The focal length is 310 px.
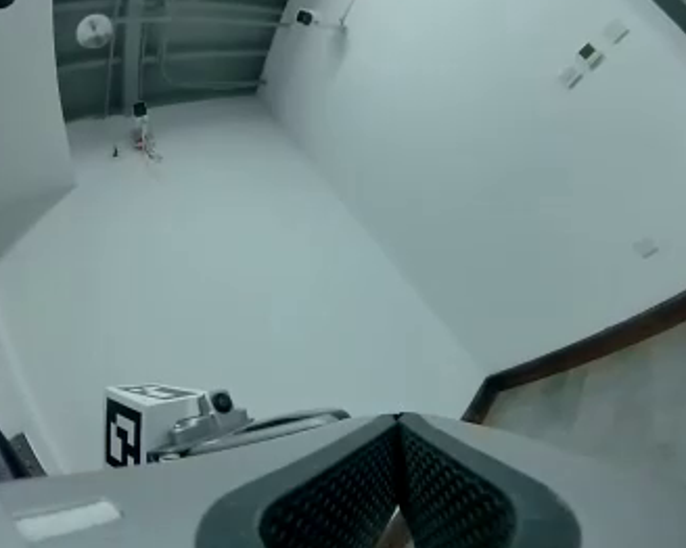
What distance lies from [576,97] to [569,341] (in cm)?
135.8

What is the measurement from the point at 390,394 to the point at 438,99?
5.686 ft

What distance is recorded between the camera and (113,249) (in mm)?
1597

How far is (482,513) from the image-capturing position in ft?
0.208

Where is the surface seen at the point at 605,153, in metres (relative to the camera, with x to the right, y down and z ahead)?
(1.157, -0.548, 1.058)

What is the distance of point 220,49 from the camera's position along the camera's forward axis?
7.037 feet

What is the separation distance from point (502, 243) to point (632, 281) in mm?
730

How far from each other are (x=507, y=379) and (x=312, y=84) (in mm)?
2602

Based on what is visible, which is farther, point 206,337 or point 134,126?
point 134,126

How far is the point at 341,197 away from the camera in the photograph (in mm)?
2434

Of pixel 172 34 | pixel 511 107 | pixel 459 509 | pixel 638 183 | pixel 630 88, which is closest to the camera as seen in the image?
pixel 459 509

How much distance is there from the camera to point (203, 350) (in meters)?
1.554

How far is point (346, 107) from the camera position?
205.0cm

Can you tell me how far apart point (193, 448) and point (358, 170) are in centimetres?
219.4

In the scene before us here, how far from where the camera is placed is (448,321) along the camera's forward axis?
2.171m

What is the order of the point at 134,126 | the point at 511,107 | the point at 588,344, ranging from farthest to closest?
the point at 134,126
the point at 588,344
the point at 511,107

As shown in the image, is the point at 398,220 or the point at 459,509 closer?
the point at 459,509

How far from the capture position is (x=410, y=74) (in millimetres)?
1604

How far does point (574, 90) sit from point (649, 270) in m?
0.942

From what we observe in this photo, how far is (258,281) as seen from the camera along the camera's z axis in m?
1.855

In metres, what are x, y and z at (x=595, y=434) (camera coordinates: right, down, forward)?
(1.083, 0.736, 1.042)

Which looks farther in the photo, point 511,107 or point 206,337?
point 206,337

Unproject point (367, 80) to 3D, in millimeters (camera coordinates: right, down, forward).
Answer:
(119, -1242, 1835)
